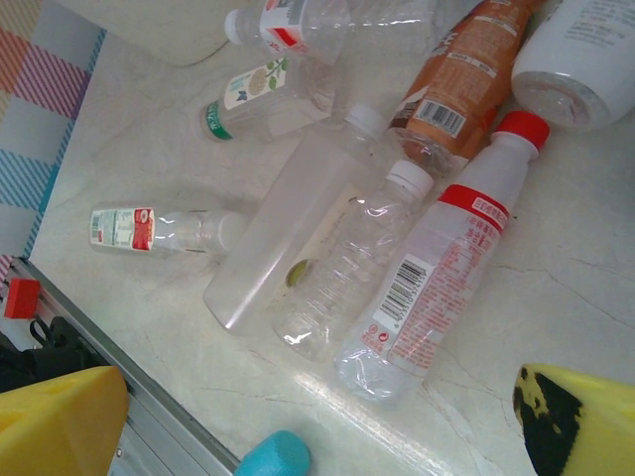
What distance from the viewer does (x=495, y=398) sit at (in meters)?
0.249

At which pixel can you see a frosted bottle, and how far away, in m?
(298, 217), 0.291 m

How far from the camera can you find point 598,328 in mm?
226

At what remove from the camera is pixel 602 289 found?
0.749 ft

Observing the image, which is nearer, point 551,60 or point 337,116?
point 551,60

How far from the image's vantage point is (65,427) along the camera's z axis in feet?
0.240

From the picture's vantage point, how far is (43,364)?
1.459 feet

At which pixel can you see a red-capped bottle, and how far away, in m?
[447, 268], 0.226 m

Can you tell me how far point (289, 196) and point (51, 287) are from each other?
0.492m

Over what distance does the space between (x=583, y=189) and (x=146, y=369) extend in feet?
1.458

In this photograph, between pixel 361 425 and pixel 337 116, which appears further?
pixel 337 116

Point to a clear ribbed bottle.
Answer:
(347,268)

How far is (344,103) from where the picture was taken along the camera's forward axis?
0.352 m

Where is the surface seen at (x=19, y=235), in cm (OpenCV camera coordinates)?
(-51.5, -0.7, 67.8)

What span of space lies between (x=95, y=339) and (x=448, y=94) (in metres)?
0.496

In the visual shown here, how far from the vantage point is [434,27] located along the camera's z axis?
27.1 cm

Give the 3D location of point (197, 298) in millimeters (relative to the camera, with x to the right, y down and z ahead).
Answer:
(-121, 63, 412)

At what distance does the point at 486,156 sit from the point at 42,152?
720 millimetres

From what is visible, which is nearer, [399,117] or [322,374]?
[399,117]

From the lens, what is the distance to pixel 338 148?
0.933 feet
